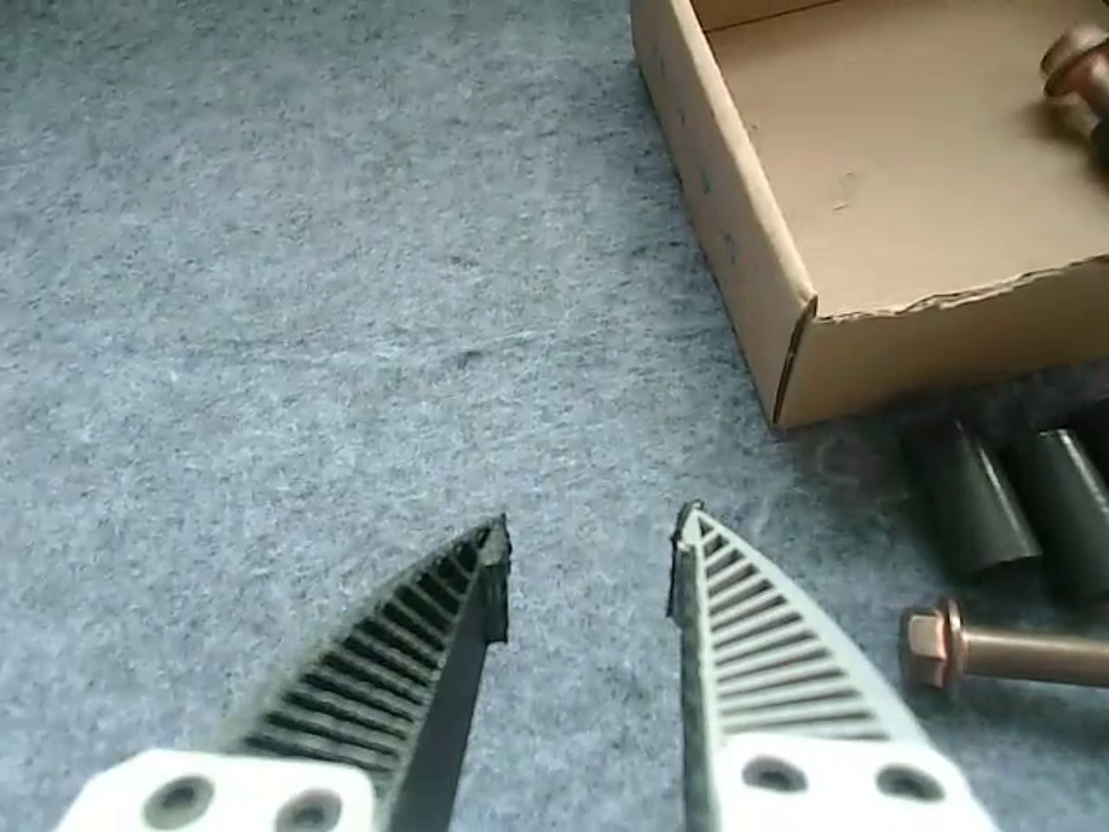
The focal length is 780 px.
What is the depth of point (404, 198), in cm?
25.2
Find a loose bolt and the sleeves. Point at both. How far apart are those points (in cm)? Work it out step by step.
Loose bolt: pixel (1005, 650), depth ≈ 15.2 cm
Sleeves: pixel (971, 500), depth ≈ 16.6 cm
Gap in the image plane ≈ 2.8 cm
Depth gap = 16.6 − 15.2 = 1.4 cm
Total distance = √(gap in the image plane² + depth gap²) = √(2.8² + 1.4²) = 3.1 cm
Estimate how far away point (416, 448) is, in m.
0.21
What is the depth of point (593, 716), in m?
0.17
